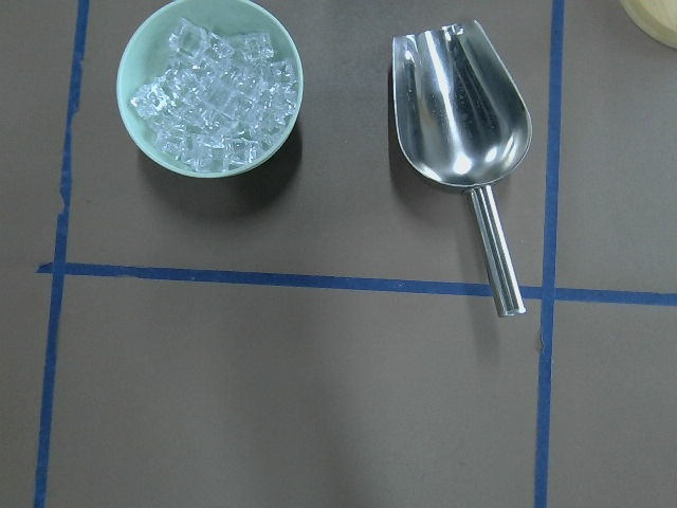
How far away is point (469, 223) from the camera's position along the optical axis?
0.397 m

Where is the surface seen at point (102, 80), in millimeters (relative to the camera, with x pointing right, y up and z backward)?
(-200, 145, -412)

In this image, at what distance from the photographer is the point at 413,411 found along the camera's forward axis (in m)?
0.391

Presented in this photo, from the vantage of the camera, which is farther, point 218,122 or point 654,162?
point 654,162

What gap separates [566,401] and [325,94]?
315 mm

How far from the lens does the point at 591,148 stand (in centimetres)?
39.7

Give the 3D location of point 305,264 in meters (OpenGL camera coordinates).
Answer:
(-0.028, -0.010, -0.399)

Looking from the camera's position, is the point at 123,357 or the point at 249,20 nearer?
the point at 249,20

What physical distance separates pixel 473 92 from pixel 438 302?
0.549 ft

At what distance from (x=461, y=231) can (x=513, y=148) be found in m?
0.075

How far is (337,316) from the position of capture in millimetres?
396

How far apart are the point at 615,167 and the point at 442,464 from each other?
27.6 cm

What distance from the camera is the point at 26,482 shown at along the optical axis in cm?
39.6

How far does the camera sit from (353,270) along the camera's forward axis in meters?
0.398

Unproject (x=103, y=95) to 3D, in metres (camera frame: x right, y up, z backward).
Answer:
(-0.199, 0.132, -0.411)

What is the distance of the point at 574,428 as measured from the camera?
38.6 centimetres

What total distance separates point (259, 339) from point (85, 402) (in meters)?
0.152

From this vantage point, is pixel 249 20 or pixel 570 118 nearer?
pixel 249 20

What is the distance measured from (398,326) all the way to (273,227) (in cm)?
13.0

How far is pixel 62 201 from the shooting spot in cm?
40.7

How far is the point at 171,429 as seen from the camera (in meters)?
0.395
